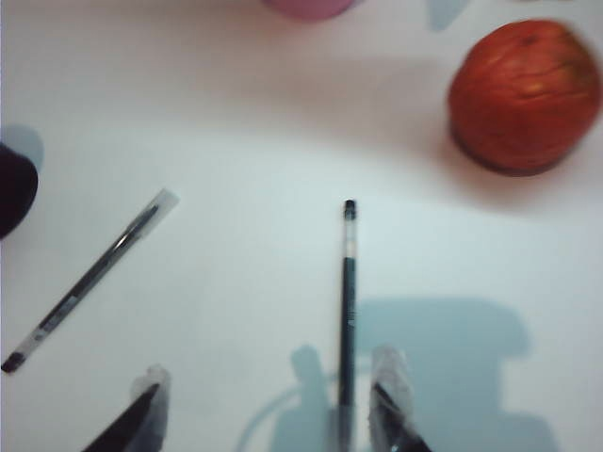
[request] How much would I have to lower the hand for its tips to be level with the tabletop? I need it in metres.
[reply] 0.134 m
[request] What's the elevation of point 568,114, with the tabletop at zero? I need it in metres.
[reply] 0.053 m
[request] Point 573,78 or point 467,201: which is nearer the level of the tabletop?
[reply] point 467,201
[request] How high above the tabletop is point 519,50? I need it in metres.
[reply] 0.067 m
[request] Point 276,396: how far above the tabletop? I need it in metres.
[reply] 0.000 m
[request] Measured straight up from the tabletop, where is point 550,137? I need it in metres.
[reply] 0.044 m
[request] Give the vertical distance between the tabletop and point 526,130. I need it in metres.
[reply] 0.050 m
